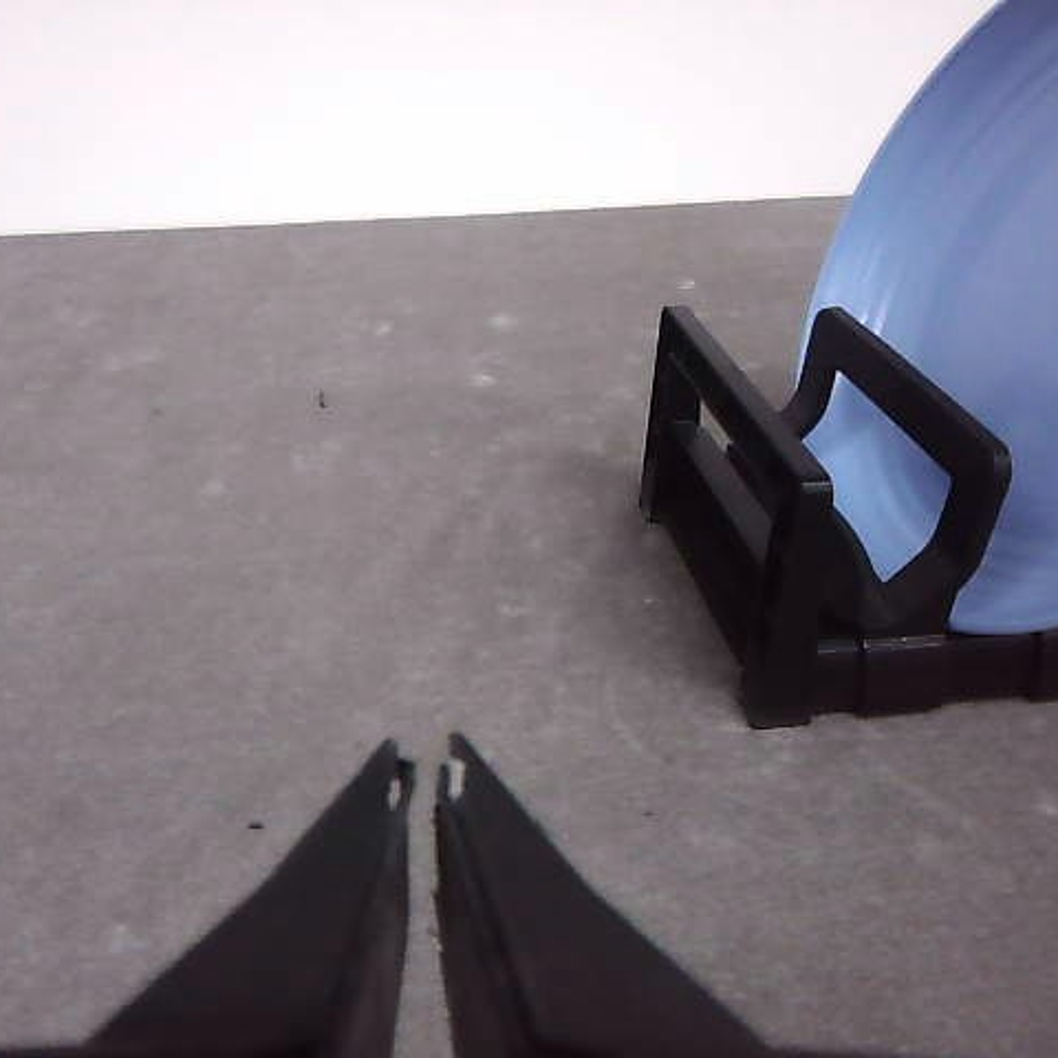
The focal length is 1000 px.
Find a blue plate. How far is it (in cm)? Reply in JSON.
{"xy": [964, 252], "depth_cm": 33.9}
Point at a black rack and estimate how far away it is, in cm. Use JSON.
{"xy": [827, 638], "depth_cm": 27.8}
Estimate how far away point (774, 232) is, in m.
0.634
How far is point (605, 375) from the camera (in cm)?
47.6
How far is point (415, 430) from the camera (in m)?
0.438
